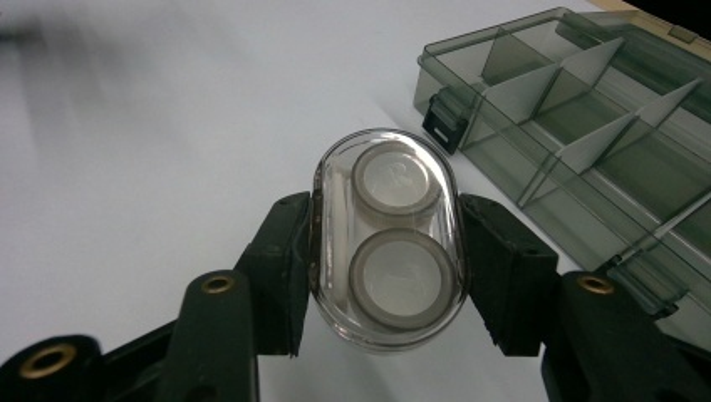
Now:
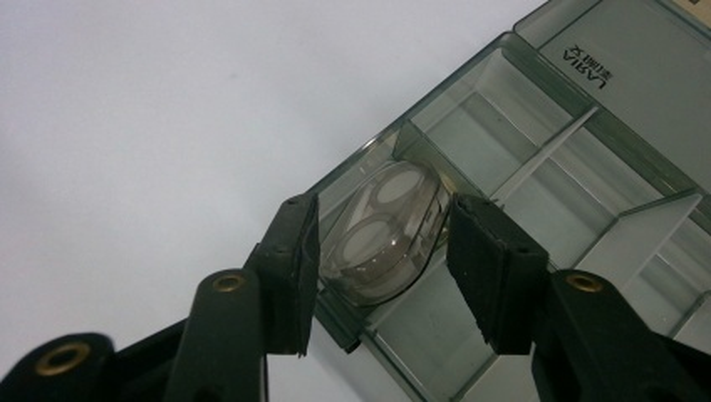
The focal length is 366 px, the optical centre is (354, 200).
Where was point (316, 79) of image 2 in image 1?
[430, 41]
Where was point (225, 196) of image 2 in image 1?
[369, 79]
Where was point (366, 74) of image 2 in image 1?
hidden
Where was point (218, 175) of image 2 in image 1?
[366, 70]
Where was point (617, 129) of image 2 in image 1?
[635, 54]
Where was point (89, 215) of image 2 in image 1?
[282, 73]
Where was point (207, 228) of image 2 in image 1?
[356, 90]
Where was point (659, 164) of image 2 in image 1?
[665, 71]
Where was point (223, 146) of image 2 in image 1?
[370, 59]
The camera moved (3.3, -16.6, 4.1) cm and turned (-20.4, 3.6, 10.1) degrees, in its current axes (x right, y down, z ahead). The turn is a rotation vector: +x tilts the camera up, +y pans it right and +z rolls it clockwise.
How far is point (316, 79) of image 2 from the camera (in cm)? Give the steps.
Match in image 1: (430, 41)
Lens distortion: small
Corrected for the turn = (430, 41) rotated by (20.4, -3.6, -10.1) degrees = (374, -162)
Shift in y = -162 − 79 = -241 px
Pixels from centre = -162 − 200 = -362 px
Depth = (focal length × move down − pixels from centre × move ahead) ÷ shift = (366 × (-16.6) − (-362) × 4.1) ÷ (-241) = (-6075.6 − (-1484.2)) ÷ (-241) = -4591.4 ÷ (-241) = 19.1 cm
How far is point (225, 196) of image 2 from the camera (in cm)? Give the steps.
Match in image 1: (369, 79)
Lens distortion: small
Corrected for the turn = (369, 79) rotated by (20.4, -3.6, -10.1) degrees = (307, -92)
Shift in y = -92 − 196 = -288 px
Pixels from centre = -92 − 200 = -292 px
Depth = (focal length × move down − pixels from centre × move ahead) ÷ shift = (366 × (-16.6) − (-292) × 4.1) ÷ (-288) = (-6075.6 − (-1197.2)) ÷ (-288) = -4878.4 ÷ (-288) = 16.9 cm
